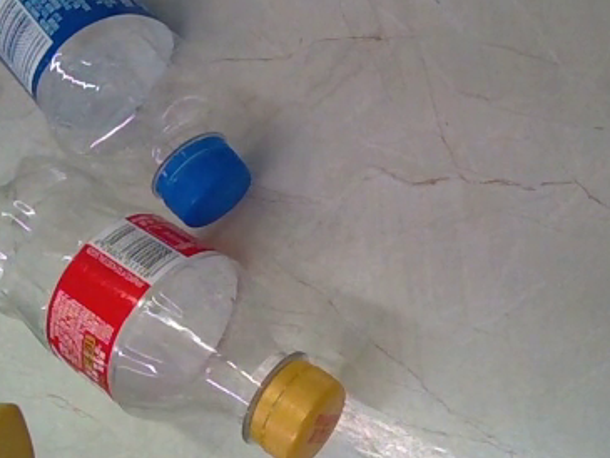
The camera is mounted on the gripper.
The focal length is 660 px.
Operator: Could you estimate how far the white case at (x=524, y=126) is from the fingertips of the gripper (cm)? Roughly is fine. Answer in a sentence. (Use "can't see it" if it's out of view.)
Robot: can't see it
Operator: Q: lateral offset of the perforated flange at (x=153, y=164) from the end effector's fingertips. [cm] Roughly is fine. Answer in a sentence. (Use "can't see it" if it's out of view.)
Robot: can't see it
